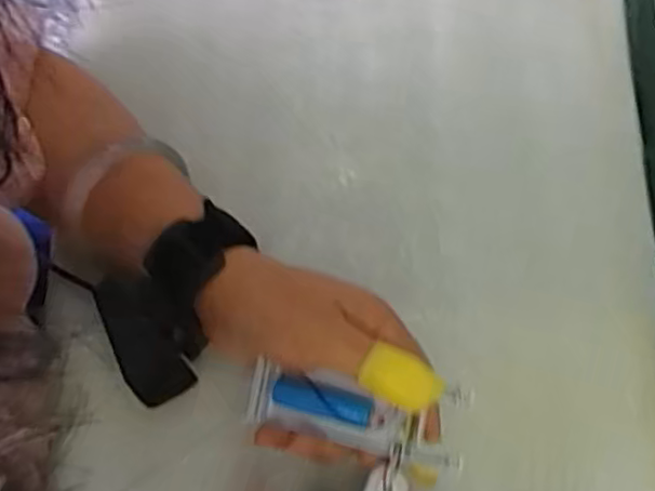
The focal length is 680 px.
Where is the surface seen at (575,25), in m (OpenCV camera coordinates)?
(0.163, -0.144, 0.448)

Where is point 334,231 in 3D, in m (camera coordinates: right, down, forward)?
(0.004, -0.008, 0.412)

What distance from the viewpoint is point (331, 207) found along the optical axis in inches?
16.38

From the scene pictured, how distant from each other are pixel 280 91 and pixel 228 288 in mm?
167

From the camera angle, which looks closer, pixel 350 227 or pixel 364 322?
pixel 364 322

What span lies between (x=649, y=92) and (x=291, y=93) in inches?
9.08

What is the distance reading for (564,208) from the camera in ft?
1.322

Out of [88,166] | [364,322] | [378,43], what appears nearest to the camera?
[364,322]

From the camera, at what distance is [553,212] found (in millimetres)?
403

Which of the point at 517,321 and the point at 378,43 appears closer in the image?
the point at 517,321

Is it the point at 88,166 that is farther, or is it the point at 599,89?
the point at 599,89

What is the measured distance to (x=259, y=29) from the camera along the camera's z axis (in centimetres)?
44.6

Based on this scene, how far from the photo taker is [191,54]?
435mm

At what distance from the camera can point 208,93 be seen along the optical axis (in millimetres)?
430

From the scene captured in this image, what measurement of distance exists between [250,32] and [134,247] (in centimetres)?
17.1

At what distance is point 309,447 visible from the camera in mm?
326

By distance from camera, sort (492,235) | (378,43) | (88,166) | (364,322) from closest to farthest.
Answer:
1. (364,322)
2. (88,166)
3. (492,235)
4. (378,43)

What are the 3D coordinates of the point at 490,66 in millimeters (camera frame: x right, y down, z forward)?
(106, -116, 443)

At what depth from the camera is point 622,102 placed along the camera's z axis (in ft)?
1.398

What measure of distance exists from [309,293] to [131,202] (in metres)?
0.116

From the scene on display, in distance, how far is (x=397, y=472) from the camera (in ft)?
1.020

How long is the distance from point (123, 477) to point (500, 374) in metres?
0.212

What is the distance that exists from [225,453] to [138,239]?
0.404 ft
